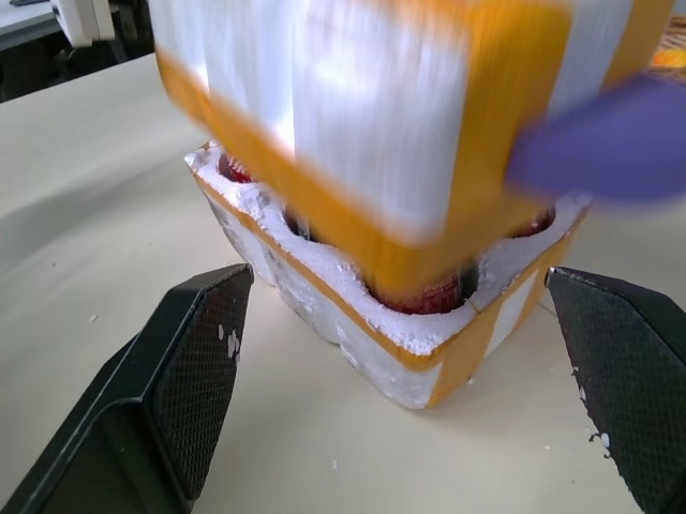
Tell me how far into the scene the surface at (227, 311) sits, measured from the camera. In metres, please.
0.085 m.
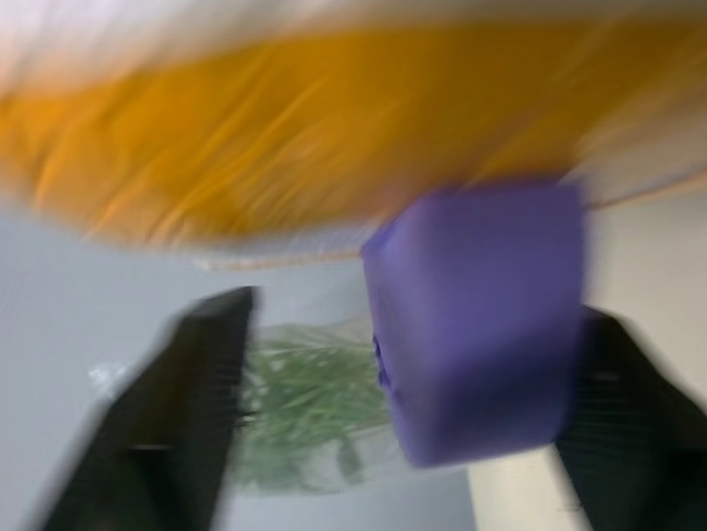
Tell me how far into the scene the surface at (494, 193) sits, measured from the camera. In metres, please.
0.066 m.
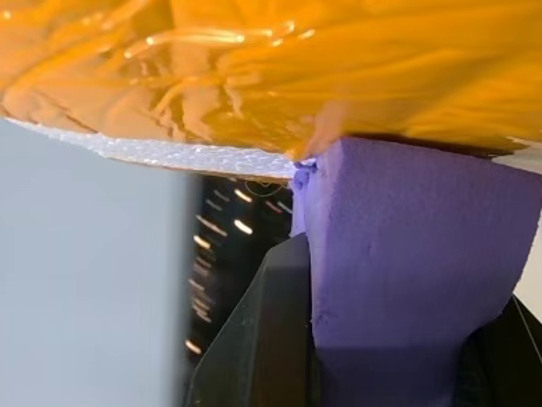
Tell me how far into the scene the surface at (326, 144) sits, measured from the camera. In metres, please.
0.064 m.
